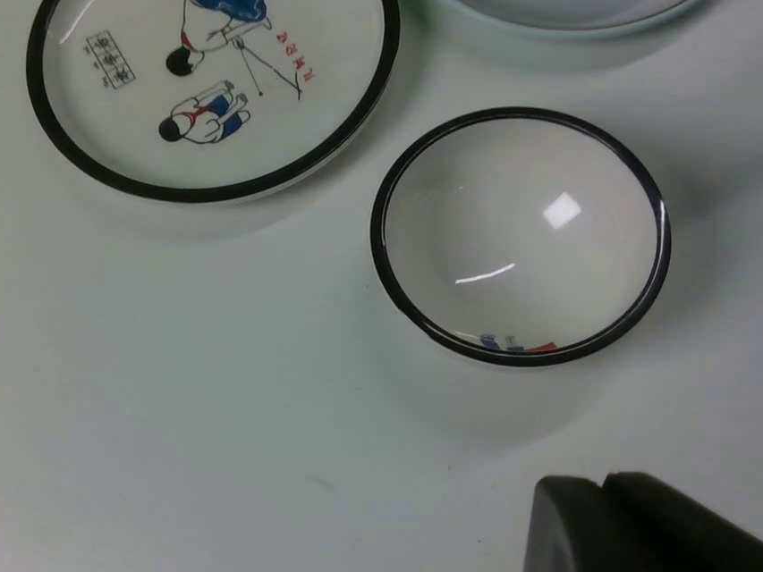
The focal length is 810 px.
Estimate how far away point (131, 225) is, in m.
0.408
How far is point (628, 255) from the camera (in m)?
0.331
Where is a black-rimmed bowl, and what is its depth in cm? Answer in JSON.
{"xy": [519, 235], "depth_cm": 36.2}
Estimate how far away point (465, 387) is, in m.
0.357
